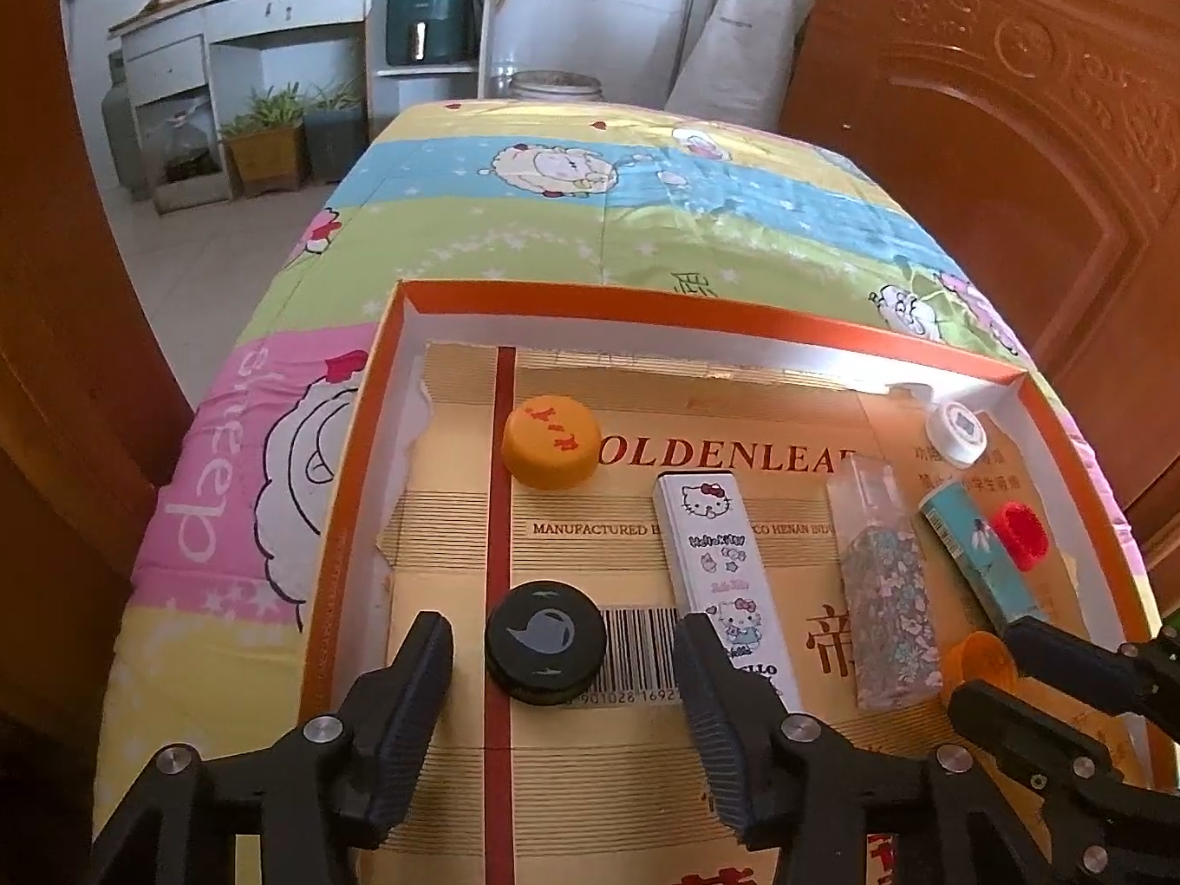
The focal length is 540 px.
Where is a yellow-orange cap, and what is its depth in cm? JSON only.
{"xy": [551, 441], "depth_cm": 15.7}
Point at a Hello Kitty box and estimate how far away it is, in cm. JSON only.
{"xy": [725, 578], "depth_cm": 13.6}
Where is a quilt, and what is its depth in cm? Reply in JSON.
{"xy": [621, 223], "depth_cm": 27.4}
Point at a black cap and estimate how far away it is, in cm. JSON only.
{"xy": [547, 653], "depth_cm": 12.0}
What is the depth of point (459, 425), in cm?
17.2
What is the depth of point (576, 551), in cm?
15.1
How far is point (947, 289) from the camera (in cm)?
30.0
